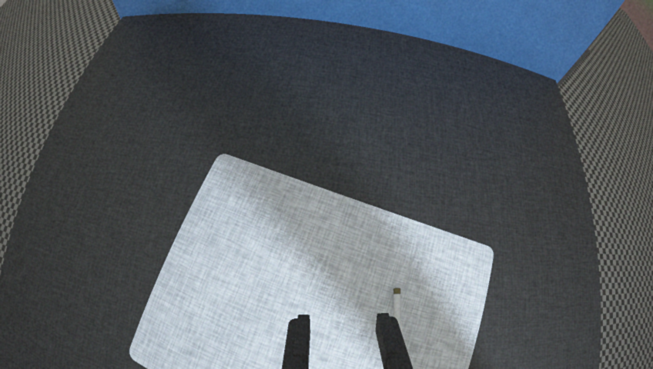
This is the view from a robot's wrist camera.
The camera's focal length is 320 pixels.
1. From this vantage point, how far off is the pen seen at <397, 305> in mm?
418
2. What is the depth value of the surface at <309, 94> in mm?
568
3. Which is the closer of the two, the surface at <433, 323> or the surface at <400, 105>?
surface at <433, 323>
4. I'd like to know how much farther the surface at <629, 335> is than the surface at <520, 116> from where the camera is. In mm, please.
503
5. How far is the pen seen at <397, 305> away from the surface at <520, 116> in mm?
494
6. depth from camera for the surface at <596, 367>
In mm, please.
384
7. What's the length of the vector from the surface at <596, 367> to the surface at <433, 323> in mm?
400
